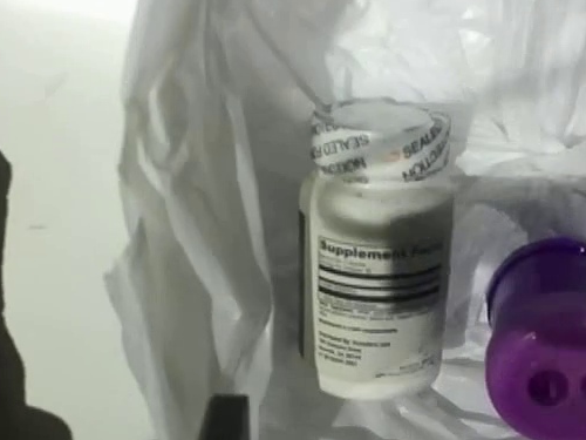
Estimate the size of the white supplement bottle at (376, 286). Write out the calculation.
Actual size ≈ 8.9 cm
Edges: (376, 100), (376, 399)
Size in the image = 399 - 100 = 299 px
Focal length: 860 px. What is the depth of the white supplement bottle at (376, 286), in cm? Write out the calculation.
Distance = focal length × actual size / size in the image = 860 × 8.9 / 299 = 25.6 cm
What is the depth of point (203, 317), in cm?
21.4
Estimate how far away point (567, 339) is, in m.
0.23
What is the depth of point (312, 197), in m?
0.24
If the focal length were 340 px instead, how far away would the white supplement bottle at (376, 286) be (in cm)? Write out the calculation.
Distance = focal length × actual size / size in the image = 340 × 8.9 / 299 = 10.1 cm
